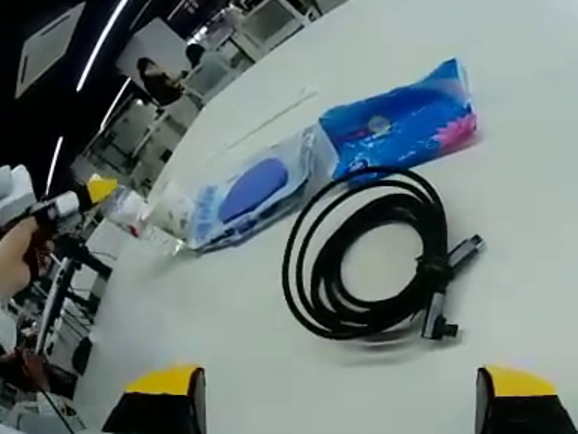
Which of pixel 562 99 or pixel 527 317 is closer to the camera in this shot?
pixel 527 317

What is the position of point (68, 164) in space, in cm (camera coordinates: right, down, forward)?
(-409.7, -98.0, 473.1)

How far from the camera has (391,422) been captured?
131mm

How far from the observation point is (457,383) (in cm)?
12.0

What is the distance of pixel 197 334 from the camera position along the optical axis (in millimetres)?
306

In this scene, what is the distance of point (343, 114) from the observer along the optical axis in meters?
0.264

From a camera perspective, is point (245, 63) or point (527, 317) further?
point (245, 63)

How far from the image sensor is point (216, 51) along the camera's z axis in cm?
300.2

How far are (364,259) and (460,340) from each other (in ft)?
0.297

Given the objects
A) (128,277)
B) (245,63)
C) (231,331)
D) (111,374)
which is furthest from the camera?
(245,63)

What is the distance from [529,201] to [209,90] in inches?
131.46

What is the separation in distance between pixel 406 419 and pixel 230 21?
3.906 metres

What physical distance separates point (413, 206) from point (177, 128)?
4408 millimetres

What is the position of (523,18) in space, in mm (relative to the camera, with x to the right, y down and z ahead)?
(245, -226, 225)

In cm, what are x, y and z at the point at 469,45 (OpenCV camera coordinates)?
(18.5, -18.8, 26.3)

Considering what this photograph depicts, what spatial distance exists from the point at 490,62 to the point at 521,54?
33mm

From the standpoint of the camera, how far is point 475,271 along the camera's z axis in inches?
5.78

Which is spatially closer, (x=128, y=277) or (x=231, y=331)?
(x=231, y=331)

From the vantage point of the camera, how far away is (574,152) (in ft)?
0.427

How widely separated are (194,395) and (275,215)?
235 millimetres

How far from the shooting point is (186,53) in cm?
297.7

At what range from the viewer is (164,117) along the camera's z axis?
403.3cm

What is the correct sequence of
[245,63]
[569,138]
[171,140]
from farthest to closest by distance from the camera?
[171,140] > [245,63] > [569,138]
